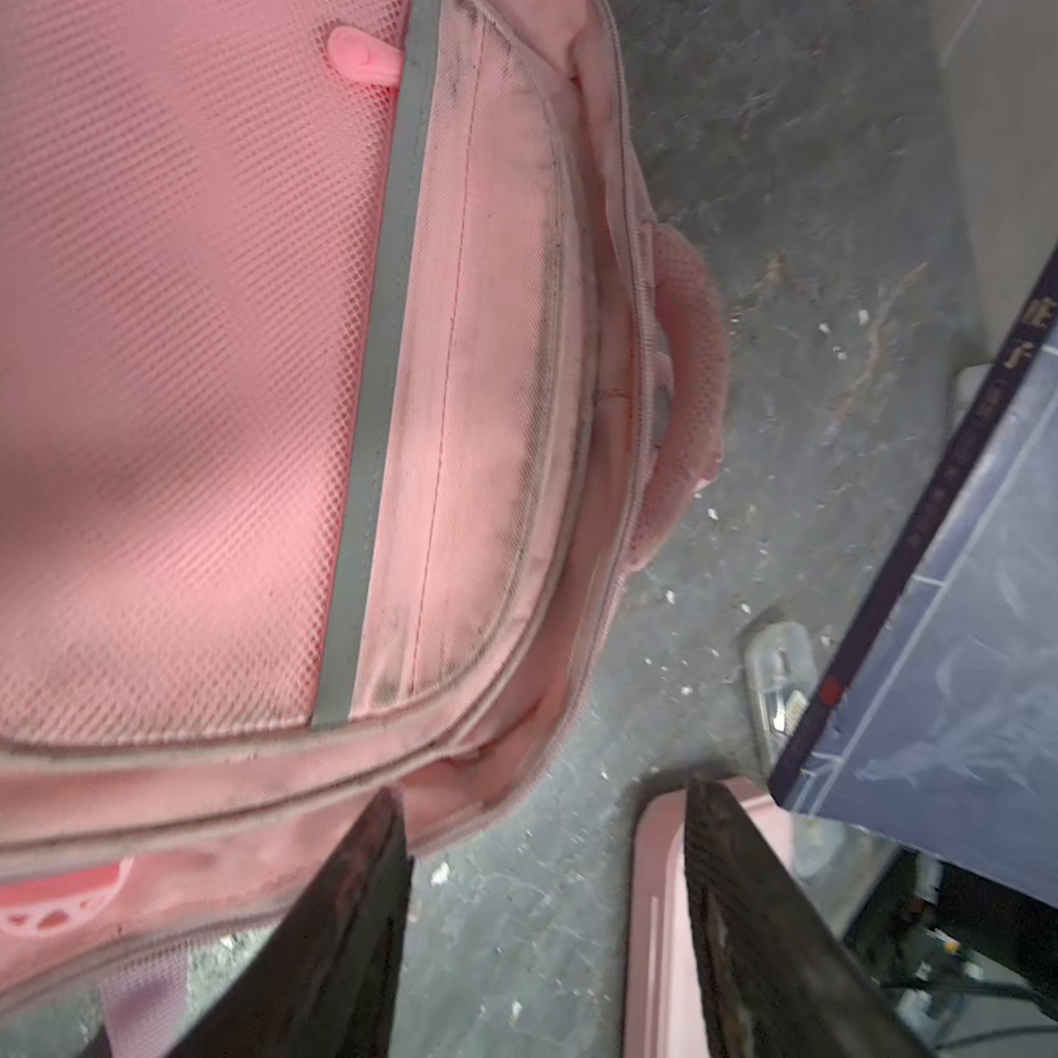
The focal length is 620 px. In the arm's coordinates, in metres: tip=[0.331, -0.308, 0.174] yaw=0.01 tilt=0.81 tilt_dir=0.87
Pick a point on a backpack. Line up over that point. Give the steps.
Backpack: at (181, 492)
Spot straight below the gripper: (369, 717)
Error right in the picture ≈ -0.047 m
Error up in the picture ≈ 0.054 m
Picture right, in the arm's axes = (cos(yaw), sin(yaw)) = (cos(0.01), sin(0.01)) = (1.000, 0.010)
Picture up, in the arm's axes = (-sin(yaw), cos(yaw)) = (-0.010, 1.000)
Move = error right * picture right + error up * picture up = -0.047 * (1.000, 0.010) + 0.054 * (-0.010, 1.000) = (-0.048, 0.054) m
New position = tip + move = (0.331, -0.308) + (-0.048, 0.054) = (0.283, -0.254) m
Length of the move = sqrt((-0.048)^2 + 0.054^2) = 0.072 m
Already lined up (within 0.02 m)? 0.072 >= 0.02, so no
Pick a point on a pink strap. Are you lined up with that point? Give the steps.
Pink strap: at (144, 991)
Spot straight below the gripper: (369, 717)
Error right in the picture ≈ -0.045 m
Error up in the picture ≈ -0.085 m
Picture right, in the arm's axes = (cos(yaw), sin(yaw)) = (cos(0.01), sin(0.01)) = (1.000, 0.010)
Picture up, in the arm's axes = (-sin(yaw), cos(yaw)) = (-0.010, 1.000)
Move = error right * picture right + error up * picture up = -0.045 * (1.000, 0.010) + (-0.085) * (-0.010, 1.000) = (-0.044, -0.085) m
New position = tip + move = (0.331, -0.308) + (-0.044, -0.085) = (0.287, -0.393) m
Length of the move = sqrt((-0.044)^2 + (-0.085)^2) = 0.096 m
Lined up (within 0.02 m)? 0.096 >= 0.02, so no
